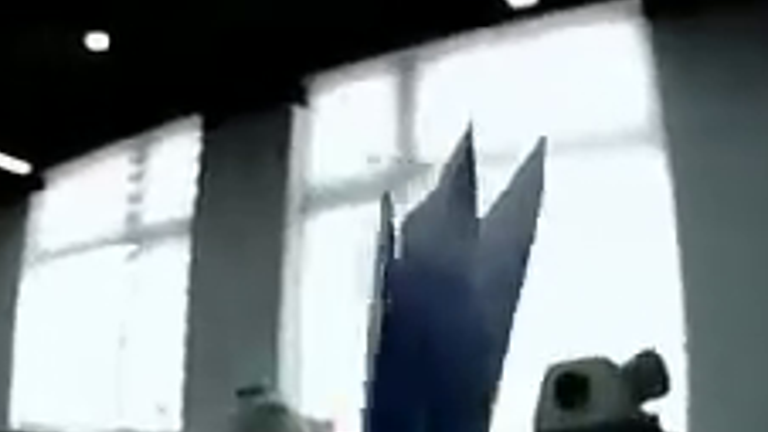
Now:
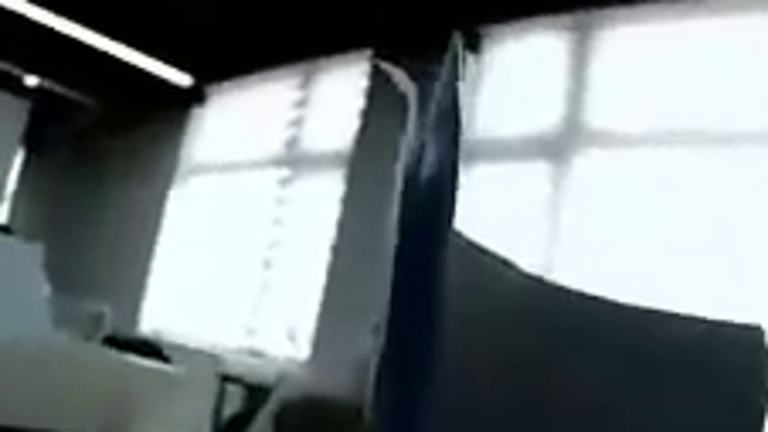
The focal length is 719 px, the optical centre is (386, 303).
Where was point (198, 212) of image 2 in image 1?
[51, 299]
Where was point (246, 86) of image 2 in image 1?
[83, 167]
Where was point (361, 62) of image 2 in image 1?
[192, 129]
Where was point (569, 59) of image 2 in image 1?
[395, 97]
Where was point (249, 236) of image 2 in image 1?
[104, 316]
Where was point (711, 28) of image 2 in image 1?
[532, 49]
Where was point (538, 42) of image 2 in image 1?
[364, 85]
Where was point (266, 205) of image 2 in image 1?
[117, 283]
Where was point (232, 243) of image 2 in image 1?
[88, 325]
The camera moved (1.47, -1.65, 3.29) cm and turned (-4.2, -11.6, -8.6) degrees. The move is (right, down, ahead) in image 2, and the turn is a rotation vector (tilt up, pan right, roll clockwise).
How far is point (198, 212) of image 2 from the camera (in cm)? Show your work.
In image 1: (51, 299)
Lens distortion: too large to triangulate
Estimated depth ≈ 456.0 cm
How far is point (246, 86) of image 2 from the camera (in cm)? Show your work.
In image 1: (83, 167)
Lens distortion: too large to triangulate
Estimated depth ≈ 458.1 cm
